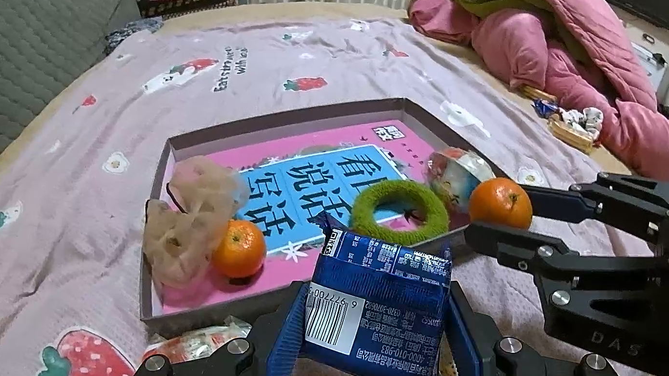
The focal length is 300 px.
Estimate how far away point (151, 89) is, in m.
0.38
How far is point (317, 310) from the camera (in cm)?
10.2
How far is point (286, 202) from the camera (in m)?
0.25
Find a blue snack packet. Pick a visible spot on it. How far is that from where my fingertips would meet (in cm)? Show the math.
Where the fingertips would meet: at (377, 288), depth ≈ 13.1 cm
Blue snack packet: at (375, 305), depth ≈ 10.0 cm
Forward = object depth - fingertip depth = 10.0 - 13.1 = -3.1 cm
Right of the fingertips ≈ 0.0 cm
Down from the fingertips ≈ -0.2 cm
Distance = sqrt(forward^2 + right^2 + down^2) = sqrt((-3.1)^2 + 0.0^2 + (-0.2)^2) = 3.1 cm
